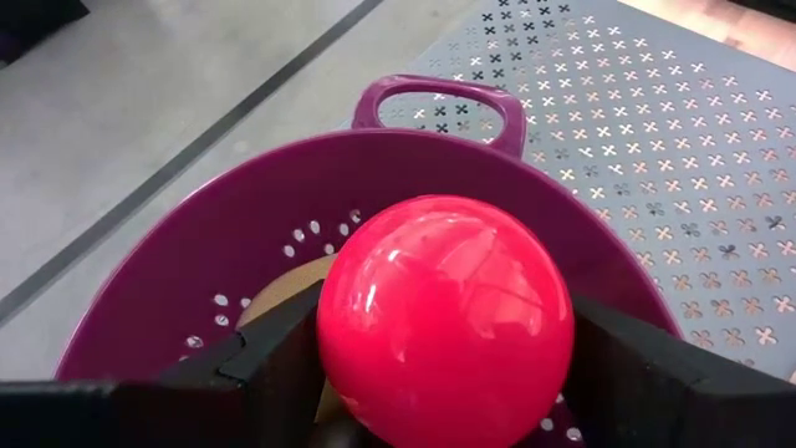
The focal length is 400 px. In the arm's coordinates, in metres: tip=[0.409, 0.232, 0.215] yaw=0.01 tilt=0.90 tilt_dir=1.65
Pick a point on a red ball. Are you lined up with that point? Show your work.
Red ball: at (442, 311)
Where the gripper would land if lowered straight down: (438, 297)
Error right in the picture: about 0.000 m
Error up in the picture: about -0.017 m
Picture right, in the arm's axes = (cos(yaw), sin(yaw)) = (cos(0.01), sin(0.01)) = (1.000, 0.010)
Picture up, in the arm's axes = (-sin(yaw), cos(yaw)) = (-0.010, 1.000)
Move = error right * picture right + error up * picture up = 0.000 * (1.000, 0.010) + (-0.017) * (-0.010, 1.000) = (0.000, -0.017) m
Goal = tip + move = (0.409, 0.232) + (0.000, -0.017) = (0.409, 0.215) m
Length of the move = sqrt(0.000^2 + (-0.017)^2) = 0.017 m
Lined up (within 0.02 m)? 0.017 < 0.02, so yes
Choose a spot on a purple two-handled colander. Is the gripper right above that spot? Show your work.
Purple two-handled colander: at (188, 274)
Where the gripper would land if lowered straight down: (438, 297)
Error right in the picture: about -0.078 m
Error up in the picture: about 0.013 m
Picture right, in the arm's axes = (cos(yaw), sin(yaw)) = (cos(0.01), sin(0.01)) = (1.000, 0.010)
Picture up, in the arm's axes = (-sin(yaw), cos(yaw)) = (-0.010, 1.000)
Move = error right * picture right + error up * picture up = -0.078 * (1.000, 0.010) + 0.013 * (-0.010, 1.000) = (-0.078, 0.012) m
Goal = tip + move = (0.409, 0.232) + (-0.078, 0.012) = (0.331, 0.244) m
Length of the move = sqrt((-0.078)^2 + 0.012^2) = 0.079 m
Lined up (within 0.02 m)? 0.079 >= 0.02, so no
